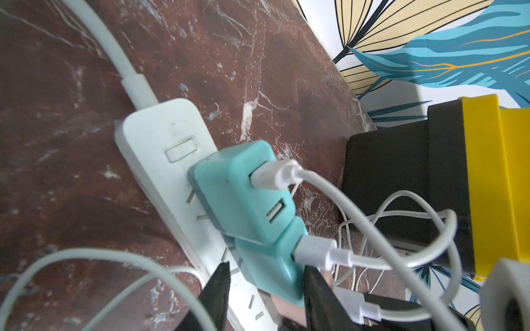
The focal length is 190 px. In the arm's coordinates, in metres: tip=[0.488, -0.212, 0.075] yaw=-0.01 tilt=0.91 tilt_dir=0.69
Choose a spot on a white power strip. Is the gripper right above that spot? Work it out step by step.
White power strip: at (163, 137)
Spot straight below the gripper: (264, 269)
Gap right in the picture ~ -0.040 m
Gap up in the picture ~ 0.064 m
Picture right, in the arm's axes = (cos(yaw), sin(yaw)) = (cos(-0.01), sin(-0.01)) = (1.000, -0.010)
Picture up, in the arm's axes = (-sin(yaw), cos(yaw)) = (0.010, 1.000)
Move = gap right * picture right + gap up * picture up = -0.040 * (1.000, -0.010) + 0.064 * (0.010, 1.000) = (-0.039, 0.064) m
Target = tip + move = (0.488, -0.212) + (-0.039, 0.064) = (0.449, -0.148) m
Length of the move = sqrt((-0.039)**2 + 0.064**2) = 0.075 m
Lined up (within 0.02 m)? 0.075 >= 0.02, so no
